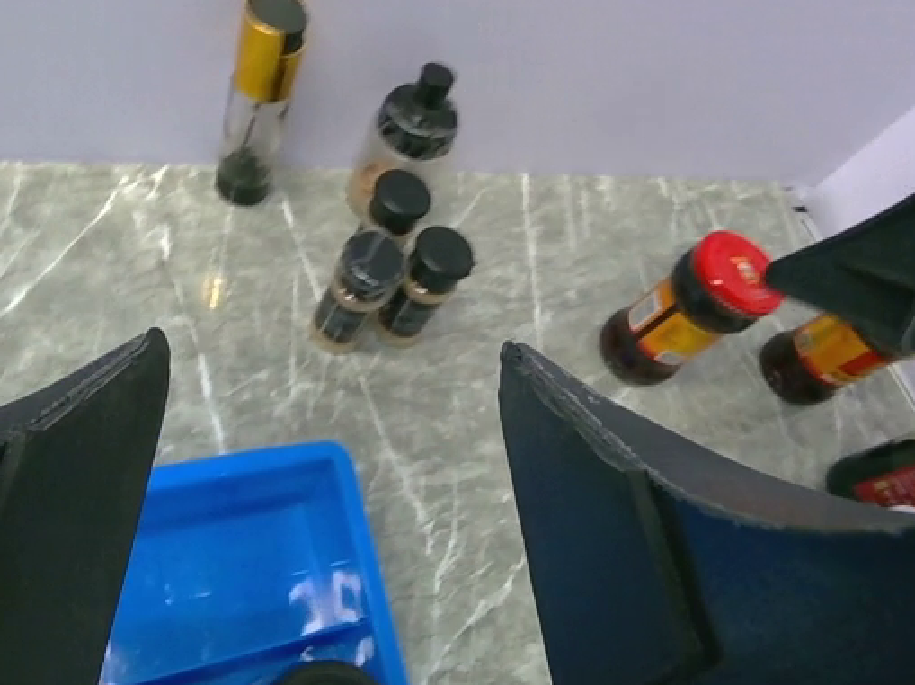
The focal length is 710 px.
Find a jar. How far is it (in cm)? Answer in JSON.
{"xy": [712, 293], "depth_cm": 46.7}
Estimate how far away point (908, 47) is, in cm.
62.0
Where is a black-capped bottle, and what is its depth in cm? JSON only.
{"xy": [441, 257], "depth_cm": 44.9}
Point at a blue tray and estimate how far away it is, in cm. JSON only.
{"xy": [252, 579], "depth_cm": 41.1}
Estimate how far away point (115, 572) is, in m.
0.12
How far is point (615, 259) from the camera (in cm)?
64.0
